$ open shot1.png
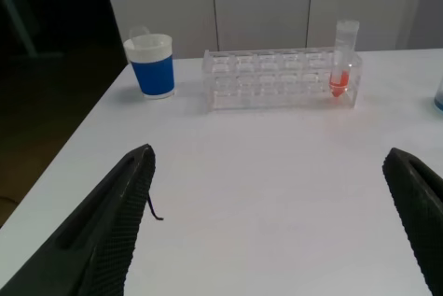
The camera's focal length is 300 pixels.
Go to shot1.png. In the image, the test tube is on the right.
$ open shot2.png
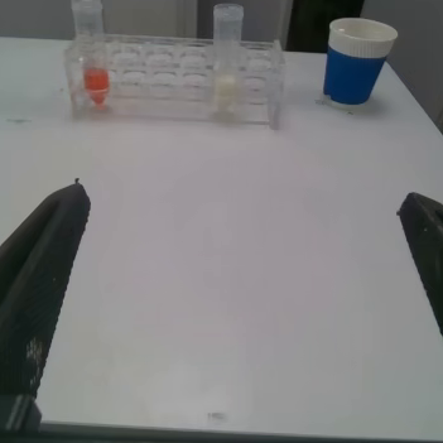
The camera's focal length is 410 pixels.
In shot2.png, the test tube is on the left.
